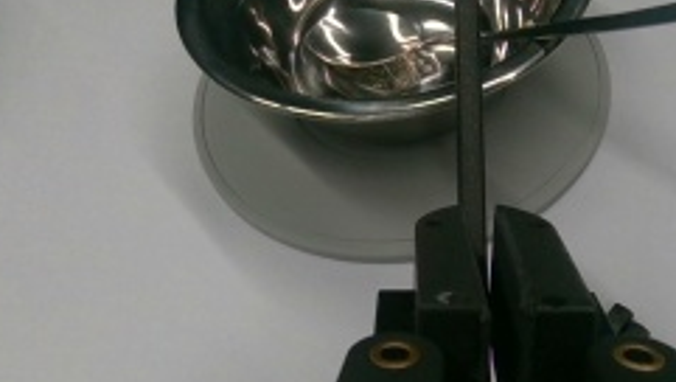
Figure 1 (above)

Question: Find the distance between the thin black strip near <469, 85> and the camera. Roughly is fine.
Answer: 5 inches

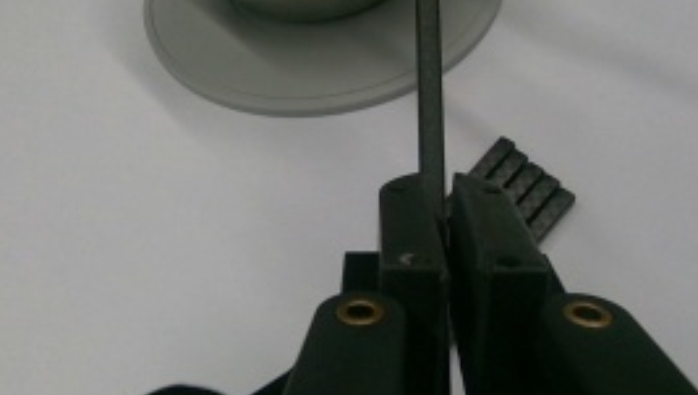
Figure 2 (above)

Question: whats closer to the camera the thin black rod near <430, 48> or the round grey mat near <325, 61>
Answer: the thin black rod

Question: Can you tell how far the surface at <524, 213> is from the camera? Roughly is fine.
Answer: 7 inches

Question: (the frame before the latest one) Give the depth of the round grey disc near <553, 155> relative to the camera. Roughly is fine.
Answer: 8 inches

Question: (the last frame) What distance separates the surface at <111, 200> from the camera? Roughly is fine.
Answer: 8 inches

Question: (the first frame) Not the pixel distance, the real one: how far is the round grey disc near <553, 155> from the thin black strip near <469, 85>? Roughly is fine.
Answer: 4 inches

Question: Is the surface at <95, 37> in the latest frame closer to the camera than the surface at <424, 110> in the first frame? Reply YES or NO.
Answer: NO

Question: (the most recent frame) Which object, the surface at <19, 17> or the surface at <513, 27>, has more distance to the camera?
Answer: the surface at <19, 17>

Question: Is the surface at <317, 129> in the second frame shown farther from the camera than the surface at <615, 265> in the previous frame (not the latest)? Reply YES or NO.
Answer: YES

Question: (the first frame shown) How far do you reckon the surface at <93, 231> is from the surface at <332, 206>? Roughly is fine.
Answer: 3 inches

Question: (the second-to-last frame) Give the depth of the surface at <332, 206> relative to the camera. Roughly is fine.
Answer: 8 inches

